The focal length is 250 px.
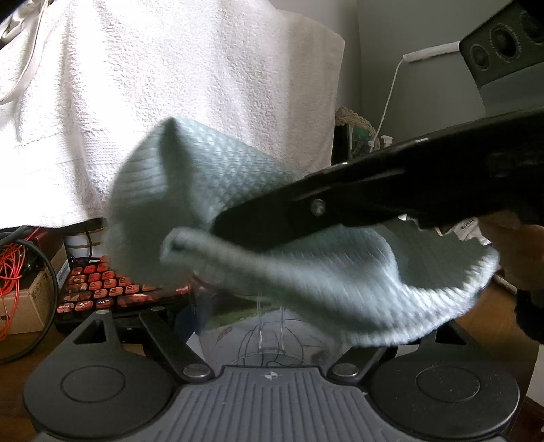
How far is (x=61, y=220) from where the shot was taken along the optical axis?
0.247 metres

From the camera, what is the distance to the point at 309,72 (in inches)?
14.99

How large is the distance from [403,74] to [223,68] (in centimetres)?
37.7

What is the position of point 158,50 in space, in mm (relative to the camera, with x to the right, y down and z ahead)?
(-146, -242, 238)

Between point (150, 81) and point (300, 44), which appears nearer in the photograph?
point (150, 81)

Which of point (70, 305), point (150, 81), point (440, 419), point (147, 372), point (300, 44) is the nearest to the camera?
point (440, 419)

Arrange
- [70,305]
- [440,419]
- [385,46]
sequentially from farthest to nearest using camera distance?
[385,46] > [70,305] > [440,419]

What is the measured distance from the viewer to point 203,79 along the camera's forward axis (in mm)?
301

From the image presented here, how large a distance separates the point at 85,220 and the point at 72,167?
0.076 m

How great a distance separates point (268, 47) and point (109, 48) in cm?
23.8

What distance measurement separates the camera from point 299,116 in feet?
1.292

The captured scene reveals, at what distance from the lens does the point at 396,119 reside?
0.454 meters

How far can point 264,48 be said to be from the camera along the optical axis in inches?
12.40

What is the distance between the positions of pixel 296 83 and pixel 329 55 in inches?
5.20

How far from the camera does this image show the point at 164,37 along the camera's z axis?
9.25 inches

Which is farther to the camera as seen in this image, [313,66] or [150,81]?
[313,66]

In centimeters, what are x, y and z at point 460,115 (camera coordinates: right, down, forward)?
(34.6, -22.1, 32.5)

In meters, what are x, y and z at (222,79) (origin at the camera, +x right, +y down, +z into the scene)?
(-0.072, -0.234, 0.320)

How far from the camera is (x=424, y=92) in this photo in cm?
37.5

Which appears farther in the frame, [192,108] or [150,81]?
[192,108]

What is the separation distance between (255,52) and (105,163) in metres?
0.269

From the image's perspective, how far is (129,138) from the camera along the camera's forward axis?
0.826 ft

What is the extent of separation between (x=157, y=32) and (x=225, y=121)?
0.174m
